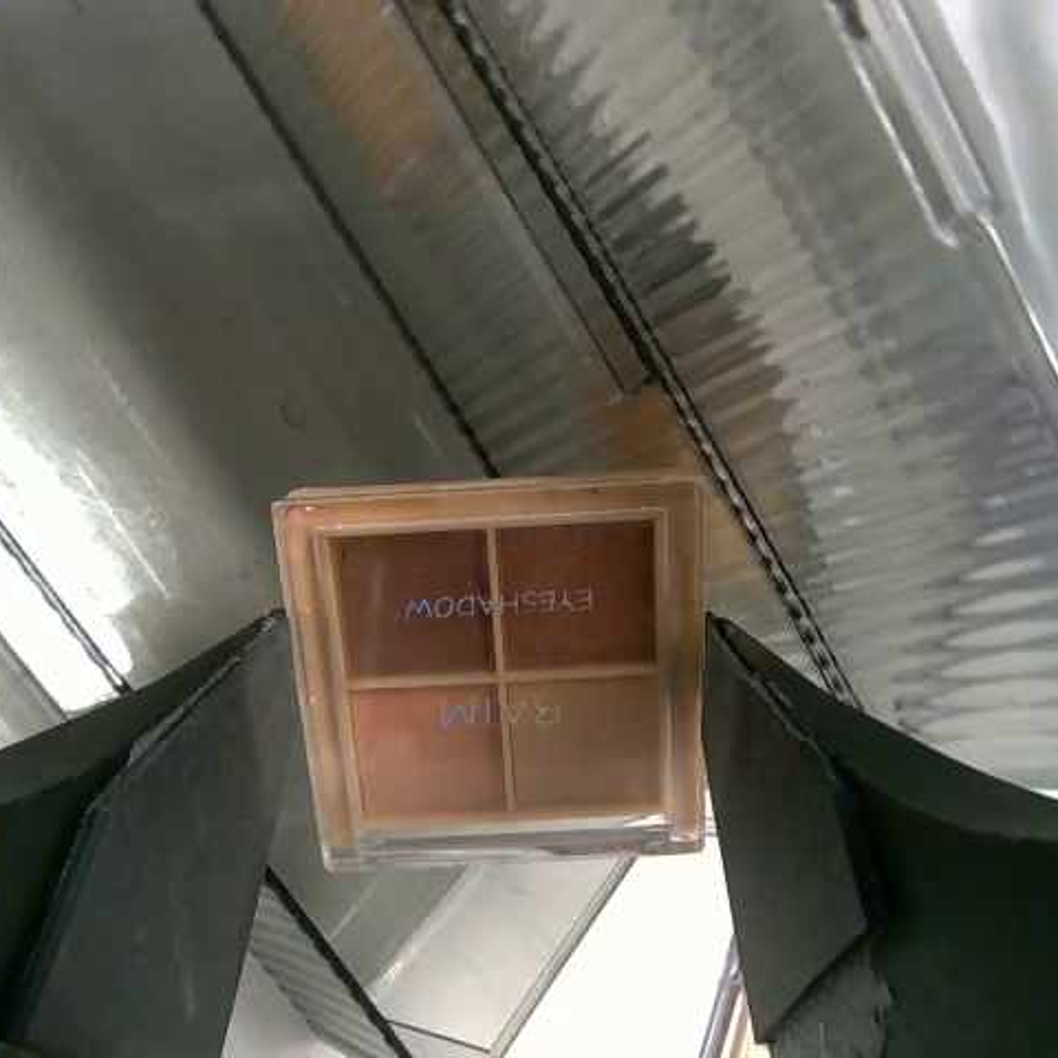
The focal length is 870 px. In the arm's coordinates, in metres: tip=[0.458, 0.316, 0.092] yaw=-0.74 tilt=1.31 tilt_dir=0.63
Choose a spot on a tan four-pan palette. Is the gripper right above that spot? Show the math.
Tan four-pan palette: at (499, 673)
Spot straight below the gripper: (499, 638)
Error right in the picture ≈ -0.002 m
Error up in the picture ≈ -0.007 m
Picture right, in the arm's axes = (cos(yaw), sin(yaw)) = (cos(-0.74), sin(-0.74)) = (0.738, -0.674)
Picture up, in the arm's axes = (-sin(yaw), cos(yaw)) = (0.674, 0.738)
Move = error right * picture right + error up * picture up = -0.002 * (0.738, -0.674) + (-0.007) * (0.674, 0.738) = (-0.006, -0.004) m
New position = tip + move = (0.458, 0.316) + (-0.006, -0.004) = (0.452, 0.312) m
Length of the move = sqrt((-0.006)^2 + (-0.004)^2) = 0.007 m
Lined up (within 0.02 m)? 0.007 < 0.02, so yes
